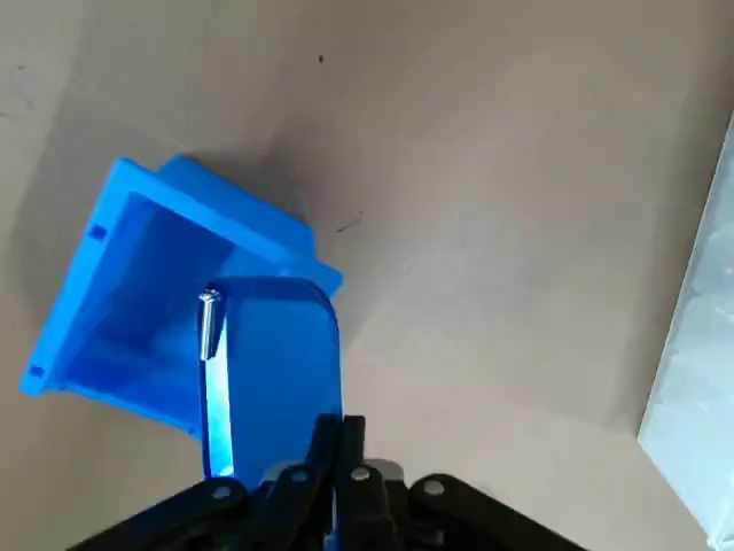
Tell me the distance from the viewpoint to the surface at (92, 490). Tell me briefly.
37.5 cm.
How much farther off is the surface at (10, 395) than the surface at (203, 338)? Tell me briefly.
Approximately 15.6 cm.
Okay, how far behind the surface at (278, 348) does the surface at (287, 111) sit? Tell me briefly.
8.8 cm farther.
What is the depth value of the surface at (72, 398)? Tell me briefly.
Roughly 33.0 cm from the viewpoint.
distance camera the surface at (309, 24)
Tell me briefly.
Its depth is about 23.5 cm.
